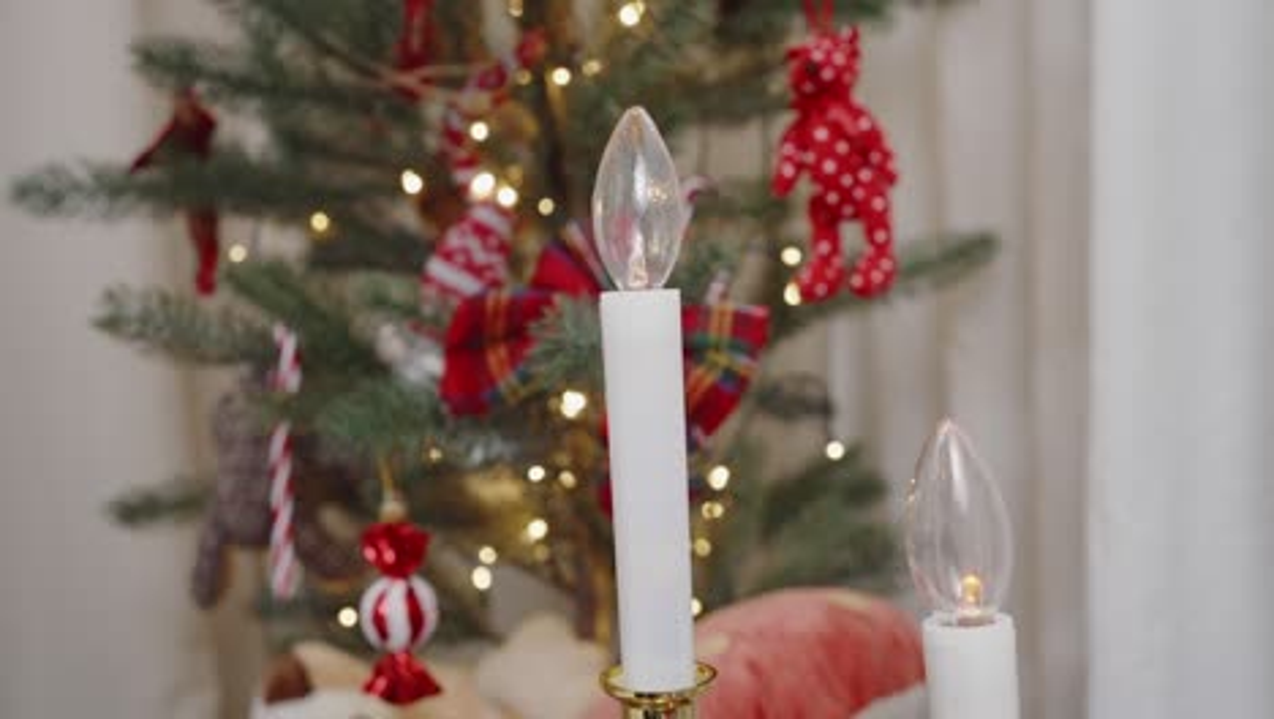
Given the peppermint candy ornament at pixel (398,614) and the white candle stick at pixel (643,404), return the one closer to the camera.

The white candle stick.

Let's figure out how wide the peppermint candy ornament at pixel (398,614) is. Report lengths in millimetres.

Best guess: 29 millimetres.

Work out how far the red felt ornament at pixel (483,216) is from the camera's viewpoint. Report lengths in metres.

It's roughly 0.962 metres from the lens.

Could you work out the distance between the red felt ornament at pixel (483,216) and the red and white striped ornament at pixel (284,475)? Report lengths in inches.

It's about 5.2 inches.

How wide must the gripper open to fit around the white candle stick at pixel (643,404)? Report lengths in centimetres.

Close to 1.7 centimetres.

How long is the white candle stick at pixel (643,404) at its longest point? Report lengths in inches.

Maybe 5.4 inches.

